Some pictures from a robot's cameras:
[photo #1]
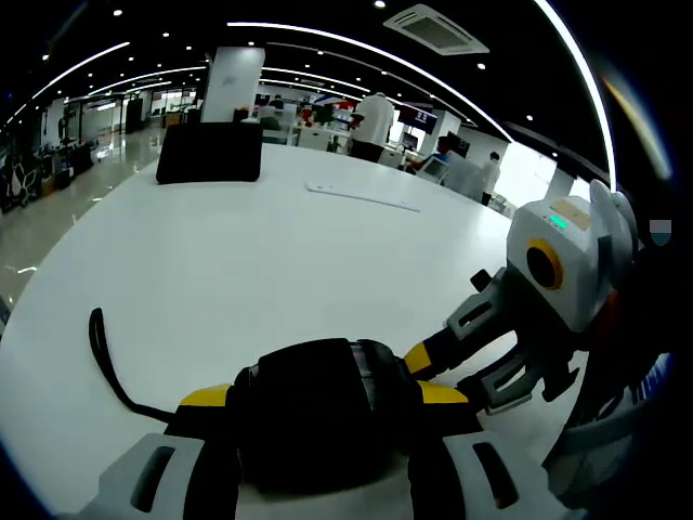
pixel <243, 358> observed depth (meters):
0.148
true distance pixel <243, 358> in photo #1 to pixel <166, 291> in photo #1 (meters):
0.099
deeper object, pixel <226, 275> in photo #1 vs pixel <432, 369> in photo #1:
pixel <226, 275> in photo #1
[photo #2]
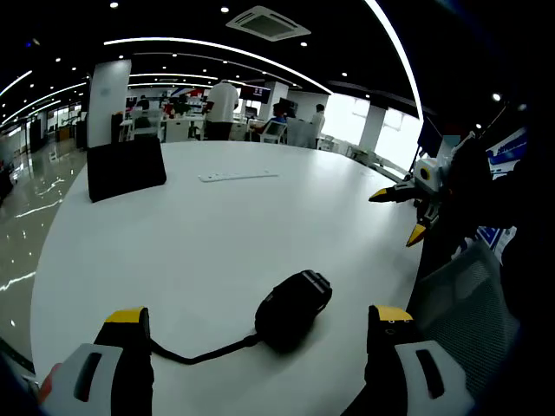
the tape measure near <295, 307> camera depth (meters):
0.157
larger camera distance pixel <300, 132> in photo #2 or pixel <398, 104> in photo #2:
pixel <398, 104> in photo #2
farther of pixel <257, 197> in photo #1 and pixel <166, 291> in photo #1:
pixel <257, 197> in photo #1
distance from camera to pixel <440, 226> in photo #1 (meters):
0.498
